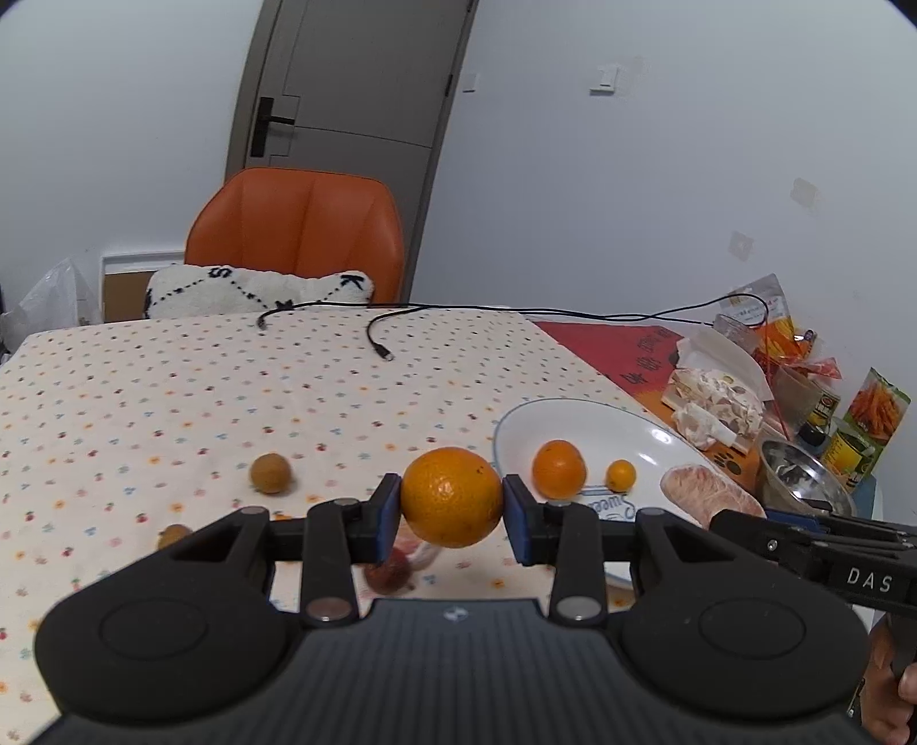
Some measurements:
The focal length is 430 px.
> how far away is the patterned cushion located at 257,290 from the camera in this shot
That's 751 millimeters.
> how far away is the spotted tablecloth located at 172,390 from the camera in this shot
That's 308 millimeters.
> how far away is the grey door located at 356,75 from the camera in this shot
That's 1312 millimeters.
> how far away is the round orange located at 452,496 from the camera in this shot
That's 132 millimeters.
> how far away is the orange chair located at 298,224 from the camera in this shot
That's 845 millimeters.
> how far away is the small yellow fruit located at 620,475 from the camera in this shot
That's 310 millimeters.
